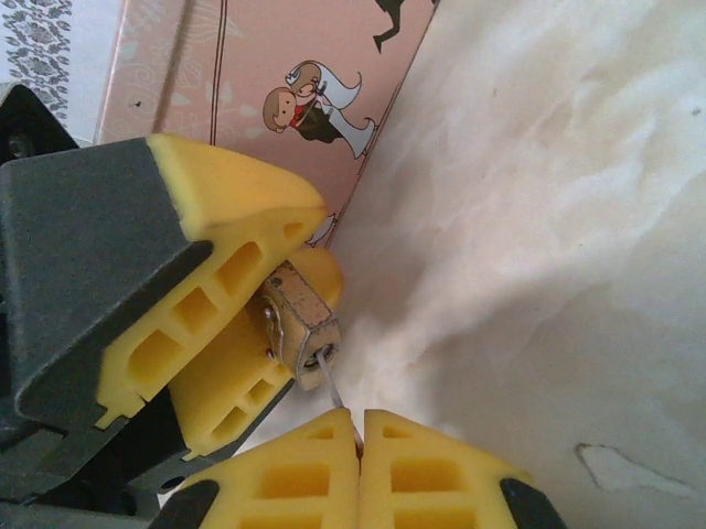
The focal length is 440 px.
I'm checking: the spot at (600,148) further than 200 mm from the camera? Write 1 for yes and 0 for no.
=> 0
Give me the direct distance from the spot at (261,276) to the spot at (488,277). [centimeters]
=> Roughly 5.1 cm.
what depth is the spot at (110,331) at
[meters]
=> Roughly 0.067 m.
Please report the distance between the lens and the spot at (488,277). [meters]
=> Roughly 0.100 m.
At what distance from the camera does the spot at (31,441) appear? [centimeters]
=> Roughly 6.6 cm.
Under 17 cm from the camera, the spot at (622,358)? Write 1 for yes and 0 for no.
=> 1
